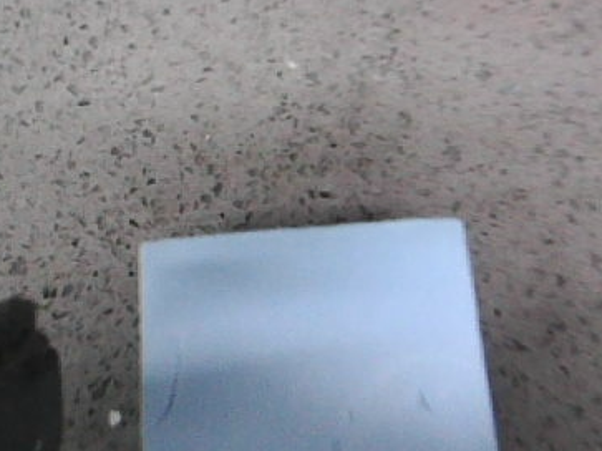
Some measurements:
How far off is the point at (581, 52) from whoever took this picture? Give it in cm. -> 22.0cm
Which sits closer to the camera, the point at (115, 73) or the point at (203, 327), in this frame? -> The point at (203, 327)
distance from camera to the point at (204, 138)? Give it in cm. -> 20.9cm
How far away does the point at (480, 160) sit from the point where this was shot? Give it in cm. -> 21.1cm
